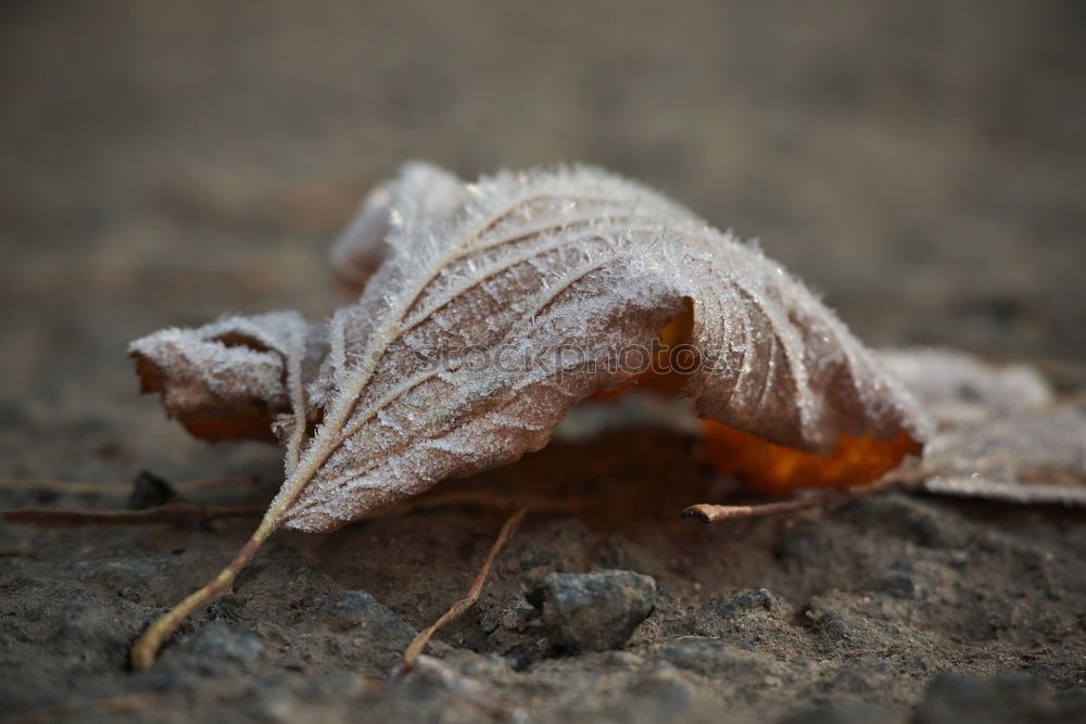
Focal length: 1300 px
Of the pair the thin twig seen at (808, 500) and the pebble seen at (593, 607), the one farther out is the thin twig.
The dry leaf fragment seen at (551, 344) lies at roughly 10.1 cm from the camera.
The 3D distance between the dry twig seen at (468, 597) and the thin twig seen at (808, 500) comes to 3.4 cm.
